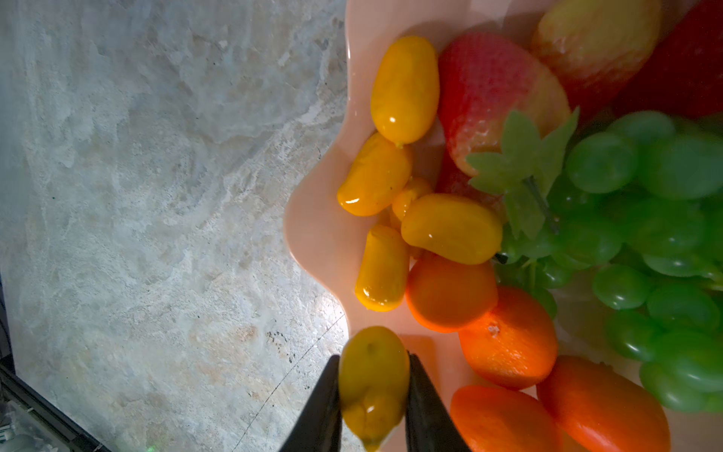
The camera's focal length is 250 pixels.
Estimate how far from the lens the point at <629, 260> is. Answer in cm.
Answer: Looks like 11.0 centimeters.
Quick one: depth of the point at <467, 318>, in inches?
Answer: Roughly 4.3 inches from the viewpoint.
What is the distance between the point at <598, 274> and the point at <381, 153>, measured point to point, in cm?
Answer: Just about 11.3 centimeters.
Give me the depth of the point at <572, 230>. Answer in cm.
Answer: 9.7 centimeters, roughly.
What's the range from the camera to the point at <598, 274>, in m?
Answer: Close to 0.118 meters.
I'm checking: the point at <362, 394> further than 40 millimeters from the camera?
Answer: Yes
